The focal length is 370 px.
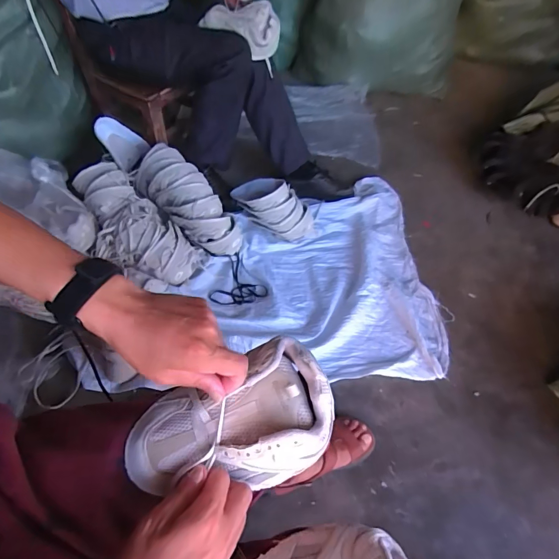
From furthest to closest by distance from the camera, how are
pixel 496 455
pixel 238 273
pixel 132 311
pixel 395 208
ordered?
pixel 395 208 > pixel 238 273 > pixel 496 455 > pixel 132 311

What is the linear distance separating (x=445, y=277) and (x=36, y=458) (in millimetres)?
1092

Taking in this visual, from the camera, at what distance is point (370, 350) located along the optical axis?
987 mm

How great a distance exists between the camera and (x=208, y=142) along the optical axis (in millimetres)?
1110

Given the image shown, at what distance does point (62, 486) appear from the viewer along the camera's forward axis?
0.357m

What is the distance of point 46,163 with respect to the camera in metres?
0.950

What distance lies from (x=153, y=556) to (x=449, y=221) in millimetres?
1277

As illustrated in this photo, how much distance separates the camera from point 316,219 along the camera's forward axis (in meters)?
1.203

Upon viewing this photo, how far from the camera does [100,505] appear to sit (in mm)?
359

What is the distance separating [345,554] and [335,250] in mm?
902

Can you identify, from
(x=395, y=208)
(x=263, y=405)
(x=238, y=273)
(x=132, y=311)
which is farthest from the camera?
(x=395, y=208)

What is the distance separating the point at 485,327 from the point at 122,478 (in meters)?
1.030

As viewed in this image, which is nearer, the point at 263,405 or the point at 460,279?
the point at 263,405

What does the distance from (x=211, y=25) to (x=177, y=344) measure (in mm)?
913

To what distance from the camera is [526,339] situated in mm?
1050

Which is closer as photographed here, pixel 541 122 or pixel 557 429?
pixel 557 429

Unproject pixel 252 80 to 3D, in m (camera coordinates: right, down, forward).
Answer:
(-0.072, -0.522, 0.976)

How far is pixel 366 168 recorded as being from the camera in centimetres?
137.7

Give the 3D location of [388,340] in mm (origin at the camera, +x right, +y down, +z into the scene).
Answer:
(297, 165, 1008)

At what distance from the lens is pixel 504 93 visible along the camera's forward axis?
1524 millimetres

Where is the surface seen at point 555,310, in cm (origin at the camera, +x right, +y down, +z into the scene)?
(82.4, 9.2, 110.8)

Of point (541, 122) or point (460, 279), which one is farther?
point (541, 122)

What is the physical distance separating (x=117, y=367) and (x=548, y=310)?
1.200 meters
